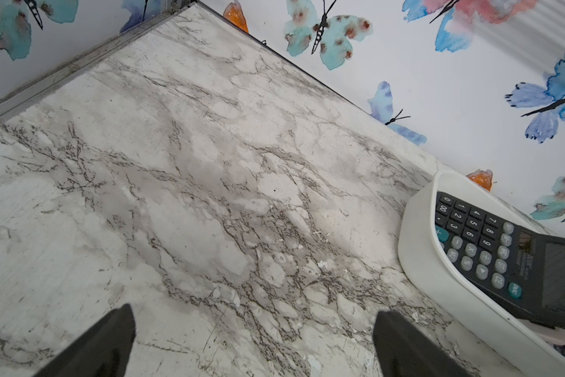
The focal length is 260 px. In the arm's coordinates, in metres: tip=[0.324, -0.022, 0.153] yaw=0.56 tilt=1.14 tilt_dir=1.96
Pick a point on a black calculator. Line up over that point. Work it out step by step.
Black calculator: pixel (531, 269)
Spot straight below the gripper: (186, 354)
Offset right in the picture ≈ 0.341 m
Offset up in the picture ≈ 0.073 m
Picture right, in the arm's axes = (cos(yaw), sin(yaw)) = (cos(0.56), sin(0.56)) = (0.847, 0.531)
Picture up, in the arm's axes = (-sin(yaw), cos(yaw)) = (-0.531, 0.847)
Move = offset right × picture right + offset up × picture up = 0.341 × (0.847, 0.531) + 0.073 × (-0.531, 0.847) = (0.250, 0.243) m
Target = tip + move = (0.324, -0.022) + (0.250, 0.243) = (0.574, 0.221) m
Length of the move = √(0.250² + 0.243²) = 0.349 m
Lined up already (within 0.02 m)? 0.349 ≥ 0.02, so no
